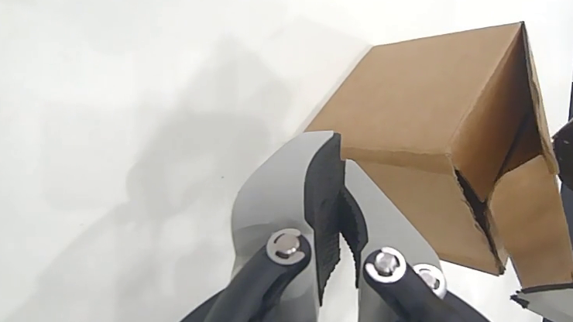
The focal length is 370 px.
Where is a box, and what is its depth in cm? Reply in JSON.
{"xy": [443, 118], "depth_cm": 13.9}
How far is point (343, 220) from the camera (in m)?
0.11
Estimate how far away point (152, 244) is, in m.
0.13
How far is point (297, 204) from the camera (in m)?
0.09
